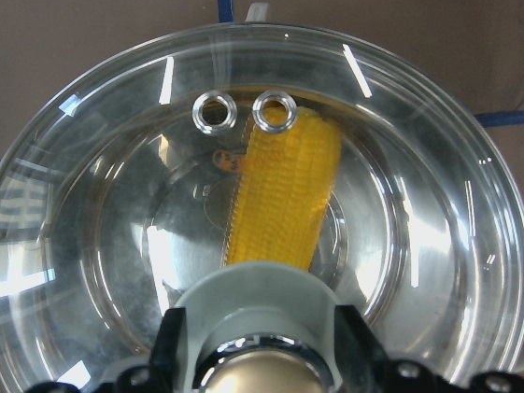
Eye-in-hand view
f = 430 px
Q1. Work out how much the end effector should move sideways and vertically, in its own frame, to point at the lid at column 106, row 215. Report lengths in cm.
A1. left 8.4 centimeters and up 2.2 centimeters

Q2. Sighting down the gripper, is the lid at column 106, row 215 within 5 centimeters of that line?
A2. no

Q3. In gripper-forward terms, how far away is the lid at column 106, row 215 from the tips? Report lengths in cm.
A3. approx. 9.9 centimeters

